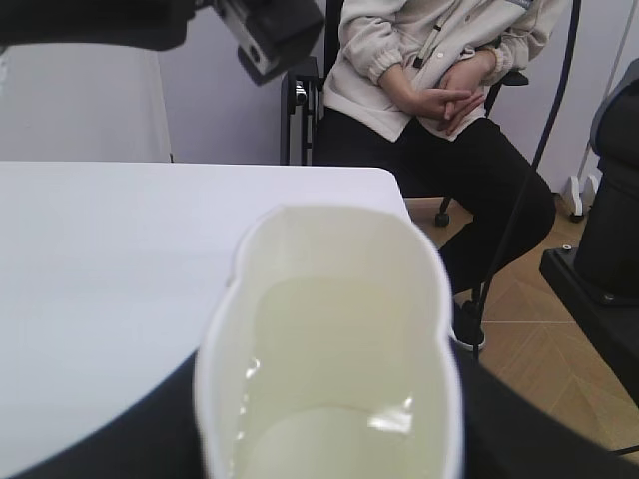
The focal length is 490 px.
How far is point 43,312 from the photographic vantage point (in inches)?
16.09

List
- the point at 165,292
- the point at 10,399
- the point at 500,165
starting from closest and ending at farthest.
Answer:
the point at 10,399 → the point at 165,292 → the point at 500,165

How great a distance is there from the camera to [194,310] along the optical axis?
16.41 inches

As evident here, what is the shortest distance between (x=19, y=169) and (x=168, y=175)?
0.616 ft

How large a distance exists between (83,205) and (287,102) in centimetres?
77.6

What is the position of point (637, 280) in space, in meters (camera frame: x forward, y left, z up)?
(0.342, -0.219, -0.040)

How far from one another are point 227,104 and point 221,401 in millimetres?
1666

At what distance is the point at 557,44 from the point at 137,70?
144.2 centimetres

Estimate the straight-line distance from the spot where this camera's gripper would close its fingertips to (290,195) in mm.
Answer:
486

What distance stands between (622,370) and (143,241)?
0.42 meters

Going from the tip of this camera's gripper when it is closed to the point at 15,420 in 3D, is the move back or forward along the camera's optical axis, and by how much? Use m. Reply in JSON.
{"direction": "forward", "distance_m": 0.201}

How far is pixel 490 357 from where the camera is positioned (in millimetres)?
1246

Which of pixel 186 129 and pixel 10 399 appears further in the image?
pixel 186 129

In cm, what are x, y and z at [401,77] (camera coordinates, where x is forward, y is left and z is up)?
(122.9, -20.5, 36.4)

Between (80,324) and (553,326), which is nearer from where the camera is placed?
(80,324)

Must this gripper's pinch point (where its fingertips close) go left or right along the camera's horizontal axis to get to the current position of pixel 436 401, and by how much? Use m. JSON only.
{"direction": "right", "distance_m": 0.020}

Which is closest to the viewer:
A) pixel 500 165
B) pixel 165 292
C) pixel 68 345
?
pixel 68 345

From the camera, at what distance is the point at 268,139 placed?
175.2cm

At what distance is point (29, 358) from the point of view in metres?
0.37

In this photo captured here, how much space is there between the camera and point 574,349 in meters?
1.27

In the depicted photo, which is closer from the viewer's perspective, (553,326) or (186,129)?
(553,326)

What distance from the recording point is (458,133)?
1.20 m

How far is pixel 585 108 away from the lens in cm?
194.0

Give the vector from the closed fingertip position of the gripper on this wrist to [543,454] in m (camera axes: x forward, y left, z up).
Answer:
(-0.056, -0.027, 0.001)

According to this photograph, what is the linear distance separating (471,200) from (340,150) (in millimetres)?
366

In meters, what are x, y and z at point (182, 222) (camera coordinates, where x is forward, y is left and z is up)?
(0.538, 0.151, 0.001)

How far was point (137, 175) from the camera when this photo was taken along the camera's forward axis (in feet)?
2.07
